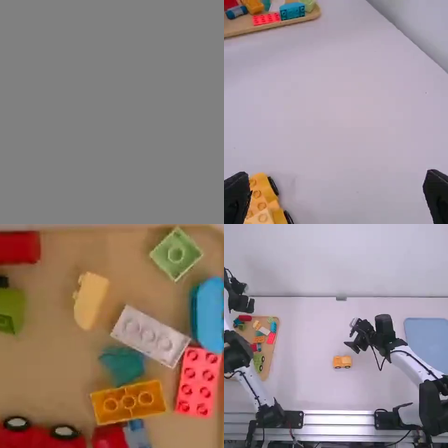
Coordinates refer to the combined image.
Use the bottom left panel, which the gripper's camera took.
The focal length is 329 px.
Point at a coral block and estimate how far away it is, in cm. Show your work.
Pixel: (199, 381)
Edges: (179, 379), (217, 385)
Size in pixels = √((217 - 179)² + (385 - 379)²) = 38 px
True size ≈ 3.3 cm
Depth = focal length × true size / size in pixels = 329 × 3.3 / 38 = 28.6 cm
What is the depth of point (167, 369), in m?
0.296
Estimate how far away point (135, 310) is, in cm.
28.4
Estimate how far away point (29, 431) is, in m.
0.314
